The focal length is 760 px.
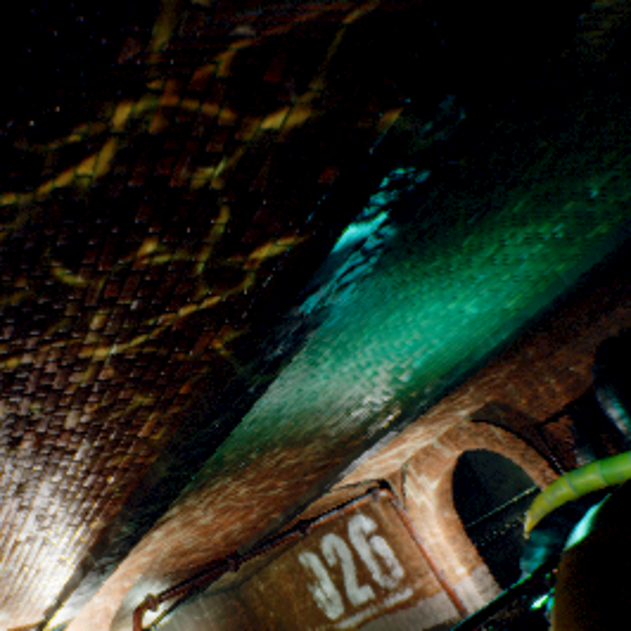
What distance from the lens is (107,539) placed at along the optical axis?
308 inches

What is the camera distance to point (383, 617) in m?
20.0

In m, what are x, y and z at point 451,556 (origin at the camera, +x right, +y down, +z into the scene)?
(3.27, 5.82, 17.86)

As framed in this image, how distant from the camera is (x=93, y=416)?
5.43 metres

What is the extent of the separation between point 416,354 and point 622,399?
202 inches

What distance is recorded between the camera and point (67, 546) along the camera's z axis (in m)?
7.85

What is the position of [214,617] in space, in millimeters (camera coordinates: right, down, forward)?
(-3455, 10495, 24706)

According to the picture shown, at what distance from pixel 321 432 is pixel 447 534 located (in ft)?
28.0

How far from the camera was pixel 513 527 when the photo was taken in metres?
20.1

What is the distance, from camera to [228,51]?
319 centimetres

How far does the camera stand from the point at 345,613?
21245mm

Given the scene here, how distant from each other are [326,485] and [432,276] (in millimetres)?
6262

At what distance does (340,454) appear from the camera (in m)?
12.1

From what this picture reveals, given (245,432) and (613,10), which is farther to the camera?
(245,432)

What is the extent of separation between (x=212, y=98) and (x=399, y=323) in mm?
5342

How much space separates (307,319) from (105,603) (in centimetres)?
954

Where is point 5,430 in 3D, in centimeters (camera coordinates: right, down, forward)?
(-217, 81, 507)

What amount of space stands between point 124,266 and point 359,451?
855 cm

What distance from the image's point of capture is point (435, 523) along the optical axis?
18018 millimetres
